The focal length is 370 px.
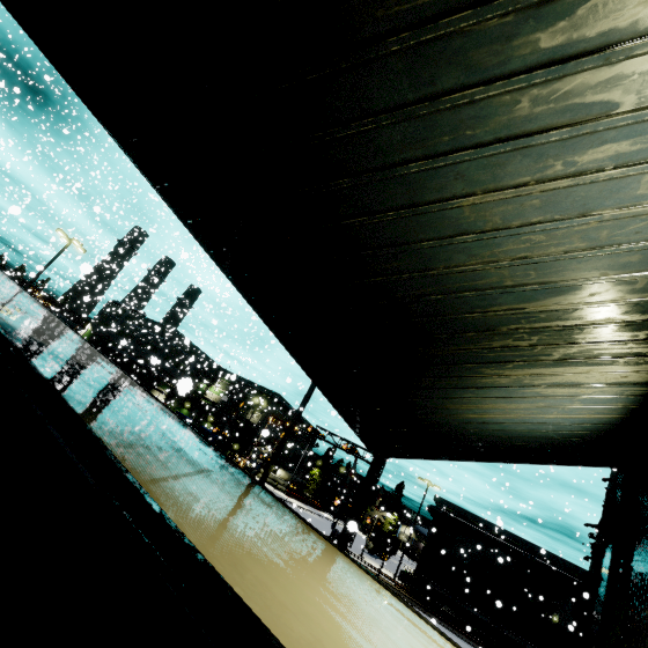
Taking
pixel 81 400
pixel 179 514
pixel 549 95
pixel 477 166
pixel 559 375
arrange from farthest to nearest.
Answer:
1. pixel 559 375
2. pixel 477 166
3. pixel 549 95
4. pixel 81 400
5. pixel 179 514

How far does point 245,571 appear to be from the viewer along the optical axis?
59.1 inches

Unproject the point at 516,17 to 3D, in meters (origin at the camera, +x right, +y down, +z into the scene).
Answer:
(1.17, -1.87, 2.25)

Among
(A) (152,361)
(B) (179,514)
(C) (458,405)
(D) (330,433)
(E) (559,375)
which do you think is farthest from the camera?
(D) (330,433)

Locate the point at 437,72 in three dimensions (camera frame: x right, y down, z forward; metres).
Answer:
(0.78, -1.74, 2.54)

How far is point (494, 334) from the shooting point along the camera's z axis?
5.25 metres

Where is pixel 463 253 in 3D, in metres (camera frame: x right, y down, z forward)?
(1.48, -0.75, 3.99)

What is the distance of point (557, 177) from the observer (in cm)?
314

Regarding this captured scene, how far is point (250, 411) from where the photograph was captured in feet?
238

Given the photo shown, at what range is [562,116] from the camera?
107 inches

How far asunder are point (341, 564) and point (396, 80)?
3672mm

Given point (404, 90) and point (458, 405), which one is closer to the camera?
point (404, 90)

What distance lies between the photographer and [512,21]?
7.44 feet

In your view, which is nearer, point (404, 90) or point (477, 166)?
point (404, 90)

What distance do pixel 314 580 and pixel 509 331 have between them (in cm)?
423

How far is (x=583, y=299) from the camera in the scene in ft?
14.5

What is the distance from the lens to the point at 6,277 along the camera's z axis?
8469 mm

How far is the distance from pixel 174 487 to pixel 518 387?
6217 mm

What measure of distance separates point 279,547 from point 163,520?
3.50 feet

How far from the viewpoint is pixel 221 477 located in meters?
3.02

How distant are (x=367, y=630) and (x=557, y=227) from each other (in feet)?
11.7

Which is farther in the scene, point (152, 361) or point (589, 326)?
point (589, 326)

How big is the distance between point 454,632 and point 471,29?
35.6 m
